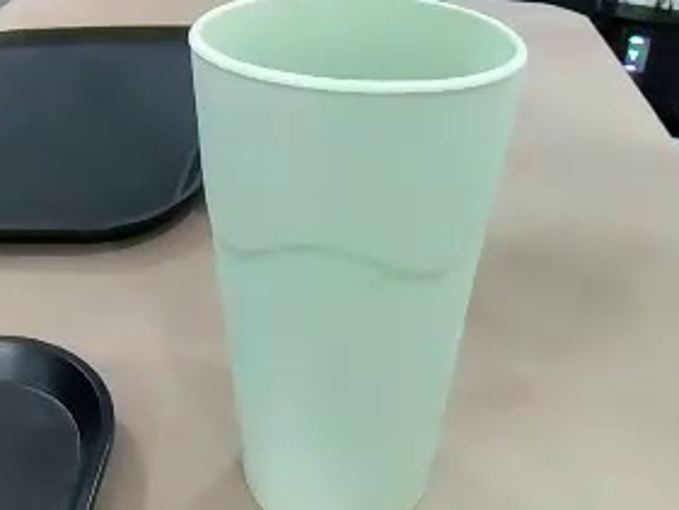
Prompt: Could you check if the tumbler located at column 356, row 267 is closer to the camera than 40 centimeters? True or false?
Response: true

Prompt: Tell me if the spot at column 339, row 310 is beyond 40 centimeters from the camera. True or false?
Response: false

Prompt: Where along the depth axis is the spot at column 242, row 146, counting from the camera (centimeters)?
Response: 20.6 centimeters

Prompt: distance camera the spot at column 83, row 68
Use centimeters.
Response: 64.8 centimeters

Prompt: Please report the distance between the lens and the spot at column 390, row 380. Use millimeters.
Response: 241 millimeters

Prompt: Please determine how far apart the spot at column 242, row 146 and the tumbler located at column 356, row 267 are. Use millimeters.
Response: 40 millimeters

